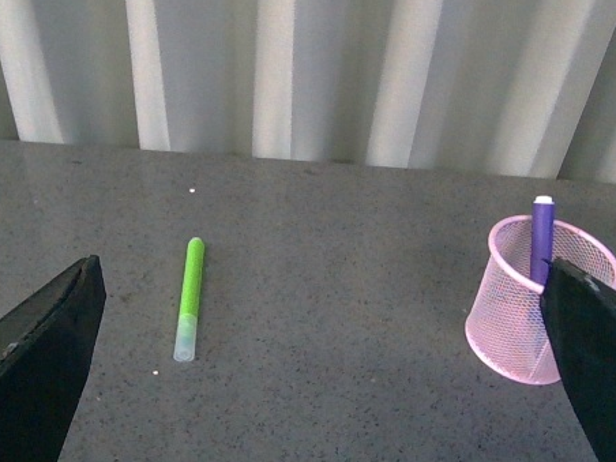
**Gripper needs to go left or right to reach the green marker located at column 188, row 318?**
left

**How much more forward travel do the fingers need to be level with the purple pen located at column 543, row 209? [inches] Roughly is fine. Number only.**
10

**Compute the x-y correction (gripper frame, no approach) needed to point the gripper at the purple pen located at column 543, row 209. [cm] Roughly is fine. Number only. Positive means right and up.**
(+20, -16)

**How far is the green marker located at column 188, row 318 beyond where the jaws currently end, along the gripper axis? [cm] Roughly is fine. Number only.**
24

